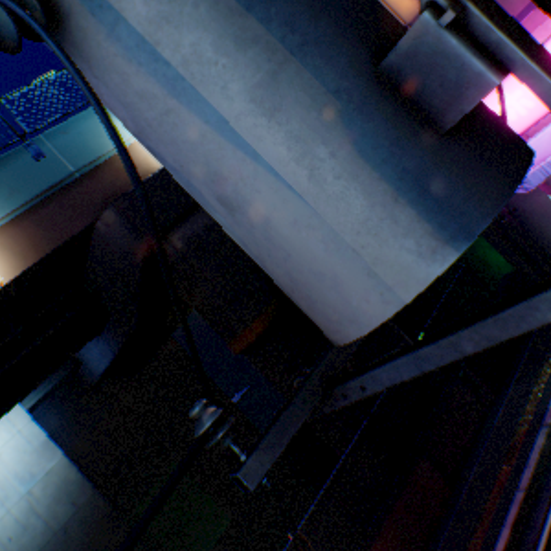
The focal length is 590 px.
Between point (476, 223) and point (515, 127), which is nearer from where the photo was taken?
point (476, 223)

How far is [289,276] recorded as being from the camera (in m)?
1.56

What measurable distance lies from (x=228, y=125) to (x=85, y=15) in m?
0.48

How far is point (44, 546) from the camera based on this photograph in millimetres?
19527

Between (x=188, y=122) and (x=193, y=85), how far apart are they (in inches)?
3.8

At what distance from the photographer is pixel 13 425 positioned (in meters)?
20.1

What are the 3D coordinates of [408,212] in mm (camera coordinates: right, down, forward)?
(307, -152, 1338)

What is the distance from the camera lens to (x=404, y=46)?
1253mm

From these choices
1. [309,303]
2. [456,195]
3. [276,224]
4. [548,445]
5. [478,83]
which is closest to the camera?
[478,83]

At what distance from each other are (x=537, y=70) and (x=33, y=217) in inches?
538

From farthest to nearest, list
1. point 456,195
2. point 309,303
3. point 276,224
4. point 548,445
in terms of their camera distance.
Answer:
point 548,445
point 309,303
point 276,224
point 456,195

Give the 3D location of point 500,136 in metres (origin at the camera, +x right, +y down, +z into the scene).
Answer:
(0.57, -0.35, 1.43)

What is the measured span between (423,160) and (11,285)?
13.8 m

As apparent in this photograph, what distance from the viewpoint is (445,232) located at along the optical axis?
1.34m

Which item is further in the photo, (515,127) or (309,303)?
(515,127)

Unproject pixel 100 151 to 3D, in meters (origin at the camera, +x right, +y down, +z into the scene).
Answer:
(-4.39, -3.17, 14.56)

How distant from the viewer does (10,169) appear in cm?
1350

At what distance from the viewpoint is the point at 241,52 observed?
1.32m

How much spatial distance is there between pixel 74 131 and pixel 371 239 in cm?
1456

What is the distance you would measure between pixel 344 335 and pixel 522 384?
43.0 ft

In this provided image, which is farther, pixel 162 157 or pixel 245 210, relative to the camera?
pixel 162 157

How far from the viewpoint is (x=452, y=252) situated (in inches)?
52.9

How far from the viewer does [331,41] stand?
1.33m
